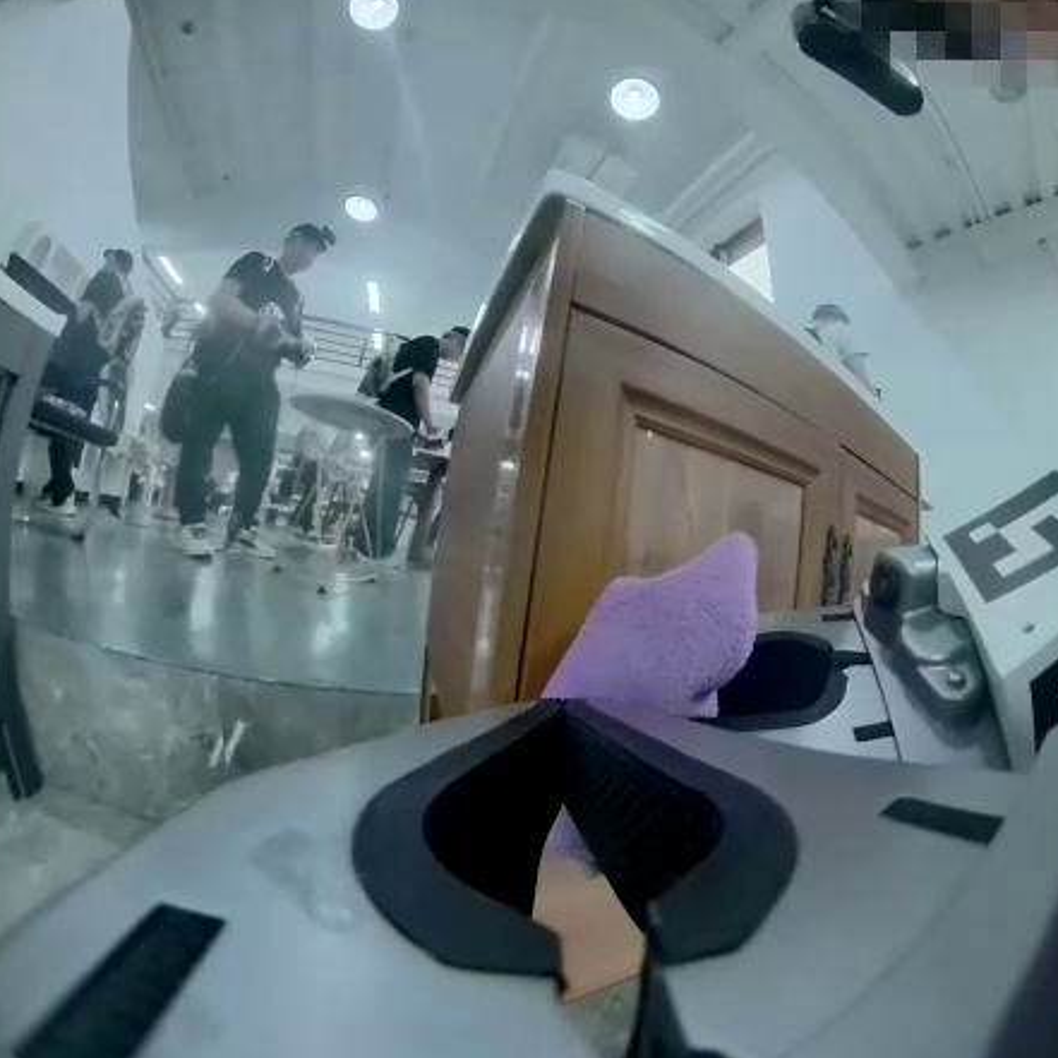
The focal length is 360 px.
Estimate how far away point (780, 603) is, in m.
0.24
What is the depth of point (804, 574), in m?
0.25
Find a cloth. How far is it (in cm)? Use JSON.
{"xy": [660, 641], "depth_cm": 11.1}
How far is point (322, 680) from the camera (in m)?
0.46
